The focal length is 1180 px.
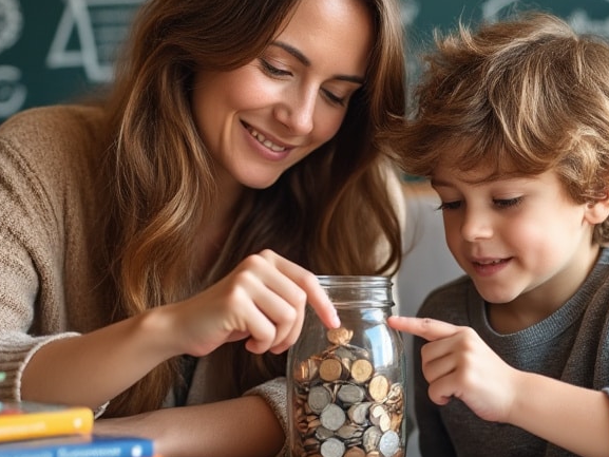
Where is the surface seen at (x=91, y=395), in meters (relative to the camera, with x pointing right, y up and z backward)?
(-0.21, -0.16, -1.17)

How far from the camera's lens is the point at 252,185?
153 cm

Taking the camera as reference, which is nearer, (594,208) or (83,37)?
(594,208)

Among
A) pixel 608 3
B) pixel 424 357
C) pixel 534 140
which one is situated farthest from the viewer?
pixel 608 3

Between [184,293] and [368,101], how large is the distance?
350 mm

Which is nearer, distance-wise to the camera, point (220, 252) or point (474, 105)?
point (474, 105)

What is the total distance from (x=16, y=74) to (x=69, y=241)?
6.42 ft

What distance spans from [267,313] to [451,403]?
506 mm

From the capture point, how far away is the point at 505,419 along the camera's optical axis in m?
1.10

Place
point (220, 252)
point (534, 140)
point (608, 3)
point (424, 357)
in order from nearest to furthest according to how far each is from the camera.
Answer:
1. point (424, 357)
2. point (534, 140)
3. point (220, 252)
4. point (608, 3)

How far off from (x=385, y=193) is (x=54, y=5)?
198cm

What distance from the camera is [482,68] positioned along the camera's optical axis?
139cm

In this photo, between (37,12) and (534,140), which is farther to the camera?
(37,12)

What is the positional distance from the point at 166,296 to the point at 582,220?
521 mm

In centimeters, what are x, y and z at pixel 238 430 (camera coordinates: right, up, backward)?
(-7, -21, -125)

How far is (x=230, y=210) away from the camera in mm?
1672

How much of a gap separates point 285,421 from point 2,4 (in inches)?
93.8

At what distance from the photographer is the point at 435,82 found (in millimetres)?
1444

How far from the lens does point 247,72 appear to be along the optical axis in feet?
4.79

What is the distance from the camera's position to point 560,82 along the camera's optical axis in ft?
4.55

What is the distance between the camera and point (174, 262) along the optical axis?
1496 millimetres

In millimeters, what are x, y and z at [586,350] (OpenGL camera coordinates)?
(323, -140, -1355)

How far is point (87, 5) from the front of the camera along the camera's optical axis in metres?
3.35
